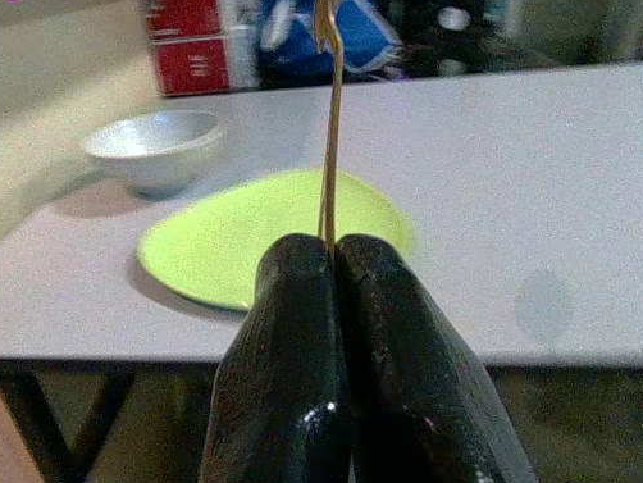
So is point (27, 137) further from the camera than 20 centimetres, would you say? Yes
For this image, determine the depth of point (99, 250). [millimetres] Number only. 448
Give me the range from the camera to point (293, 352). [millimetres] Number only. 63
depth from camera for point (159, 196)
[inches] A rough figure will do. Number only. 21
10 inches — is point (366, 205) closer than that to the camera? No
